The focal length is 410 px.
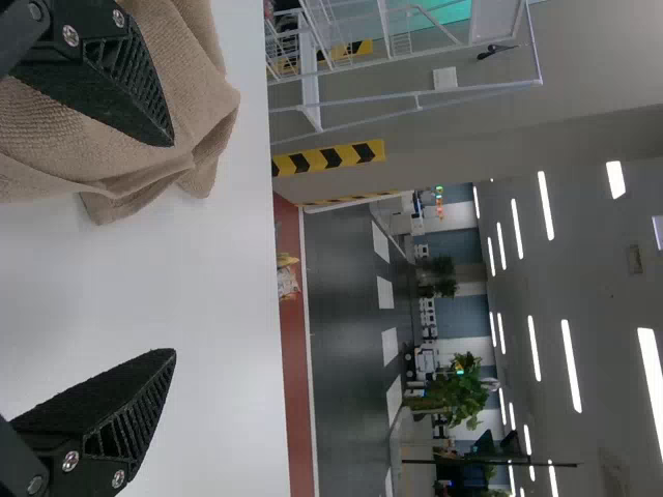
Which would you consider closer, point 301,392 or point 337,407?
point 301,392

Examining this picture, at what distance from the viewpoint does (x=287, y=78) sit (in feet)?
6.51

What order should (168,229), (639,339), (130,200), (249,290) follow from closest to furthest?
(130,200) < (168,229) < (249,290) < (639,339)

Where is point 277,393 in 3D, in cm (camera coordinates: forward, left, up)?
(52.0, 7.5, -19.0)

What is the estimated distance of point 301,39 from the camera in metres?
2.07

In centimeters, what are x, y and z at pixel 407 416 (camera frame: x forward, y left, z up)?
(788.8, -138.5, -332.2)

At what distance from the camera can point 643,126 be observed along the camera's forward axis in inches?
83.50

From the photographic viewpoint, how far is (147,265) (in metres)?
0.32

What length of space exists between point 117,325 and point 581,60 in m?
2.42

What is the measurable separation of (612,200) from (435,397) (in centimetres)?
591.1

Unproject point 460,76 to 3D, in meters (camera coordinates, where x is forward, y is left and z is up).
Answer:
(2.166, -0.663, 0.910)

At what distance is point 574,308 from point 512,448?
90.23 inches

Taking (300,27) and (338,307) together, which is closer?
(300,27)

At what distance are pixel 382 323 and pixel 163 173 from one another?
672.1cm

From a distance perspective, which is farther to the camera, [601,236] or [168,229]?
[601,236]

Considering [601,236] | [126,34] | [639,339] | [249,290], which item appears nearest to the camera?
[126,34]

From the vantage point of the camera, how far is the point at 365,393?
191.01 inches

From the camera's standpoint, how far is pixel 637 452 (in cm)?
387.3

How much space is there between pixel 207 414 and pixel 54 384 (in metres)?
0.17

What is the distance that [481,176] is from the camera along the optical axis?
2.75 metres

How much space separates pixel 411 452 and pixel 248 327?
7311mm

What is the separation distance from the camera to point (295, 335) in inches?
112.60

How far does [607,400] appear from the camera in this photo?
4.50 m
